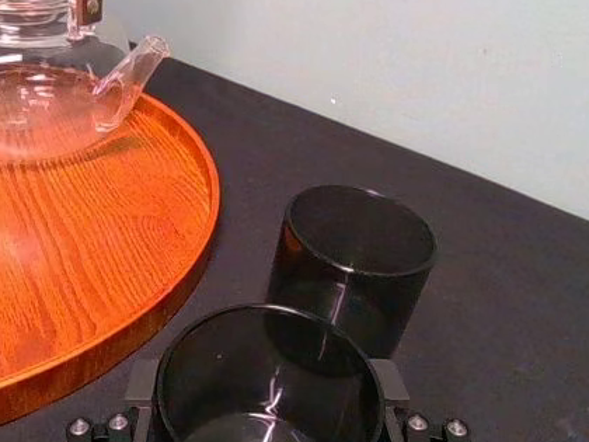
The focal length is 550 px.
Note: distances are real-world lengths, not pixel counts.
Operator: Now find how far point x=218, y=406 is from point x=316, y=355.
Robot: 4 centimetres
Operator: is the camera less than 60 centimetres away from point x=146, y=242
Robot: yes
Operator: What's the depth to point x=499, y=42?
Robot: 40 centimetres
